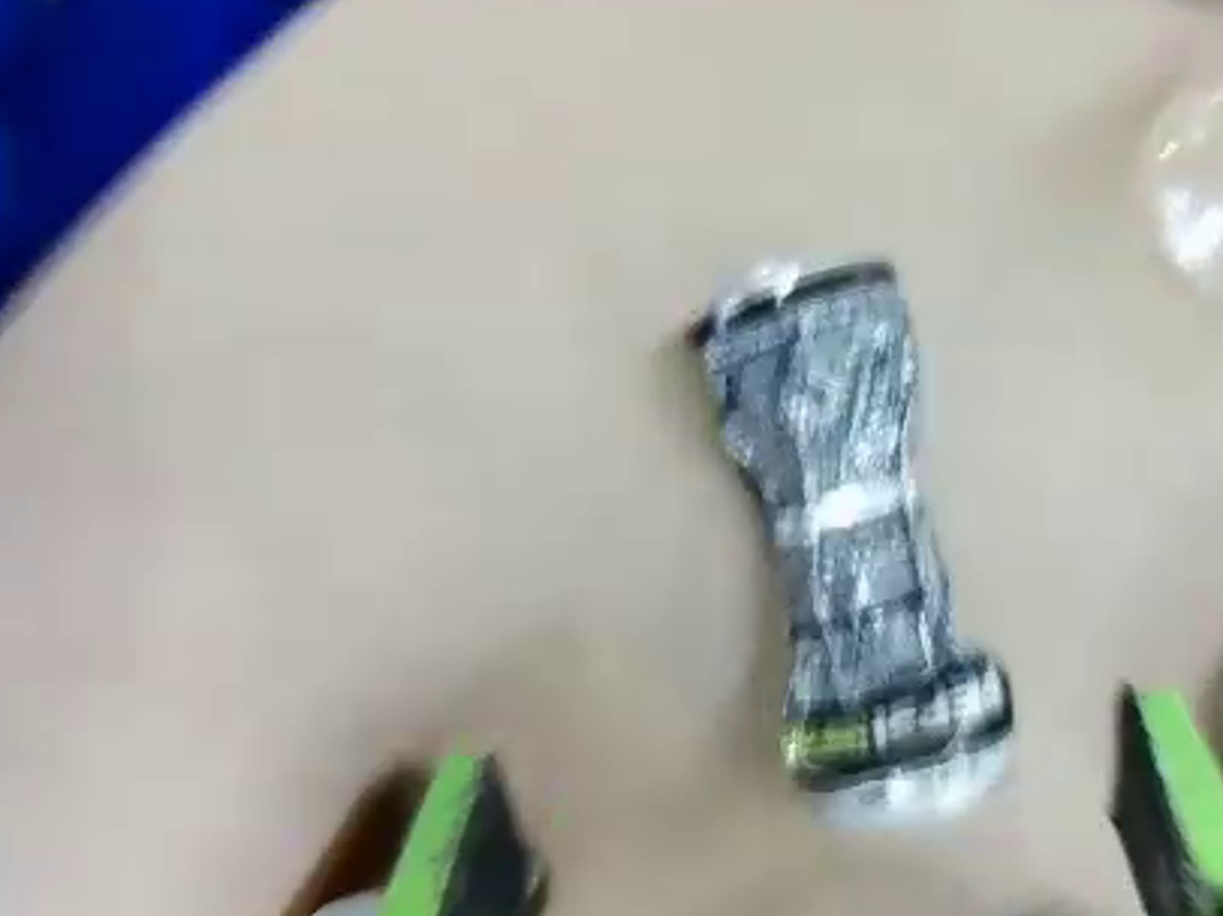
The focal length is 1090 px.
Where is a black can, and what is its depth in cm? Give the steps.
Position in the image: (857, 577)
Endpoints: (793, 264), (916, 811)
Size in the image = √((916 − 793)² + (811 − 264)²) = 561 px
Physical size ≈ 12.8 cm
Depth = focal length × physical size / size in the image = 1090 × 12.8 / 561 = 24.9 cm
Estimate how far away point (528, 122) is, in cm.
29.8
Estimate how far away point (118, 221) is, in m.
0.28
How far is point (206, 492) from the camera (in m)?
0.28
